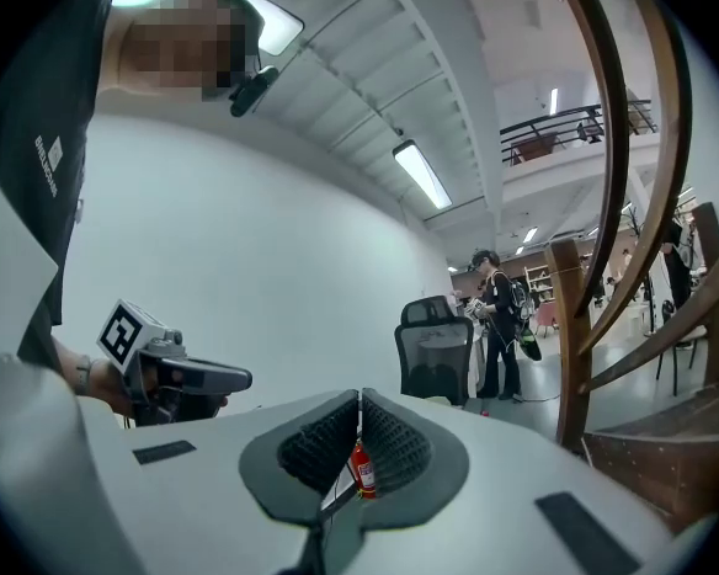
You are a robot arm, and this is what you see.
Need depth of the person at x=500, y=324 from the camera.
=> Its depth is about 5.0 ft.
Estimate depth: point x=429, y=275.
=> Close to 9.3 ft.
As seen in the photo, which lies farther from the camera: point x=384, y=286 or point x=362, y=285?
=> I'd go with point x=384, y=286.
Identify the one closer to the camera: point x=409, y=315 or point x=458, y=345.
=> Point x=458, y=345 is nearer the lens.
Need the farther of point x=244, y=376 and point x=269, y=235 from the camera.
=> Point x=269, y=235 sits farther back.
